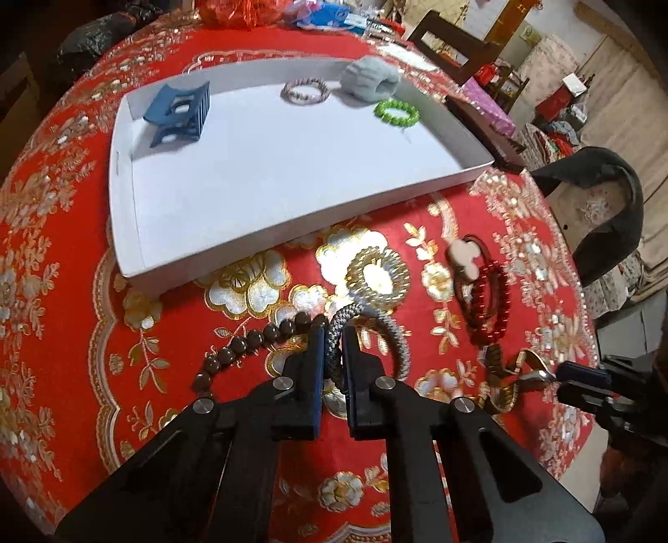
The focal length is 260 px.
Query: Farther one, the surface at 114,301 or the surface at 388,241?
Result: surface at 388,241
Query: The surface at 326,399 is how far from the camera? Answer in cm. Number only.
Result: 12.8
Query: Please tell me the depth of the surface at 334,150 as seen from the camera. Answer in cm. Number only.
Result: 20.2
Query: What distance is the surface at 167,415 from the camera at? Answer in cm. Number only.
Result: 10.1
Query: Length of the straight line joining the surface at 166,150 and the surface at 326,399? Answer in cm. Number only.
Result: 21.7
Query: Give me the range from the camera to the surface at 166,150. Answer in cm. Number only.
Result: 16.2
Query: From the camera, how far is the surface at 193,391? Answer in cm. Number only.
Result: 11.1
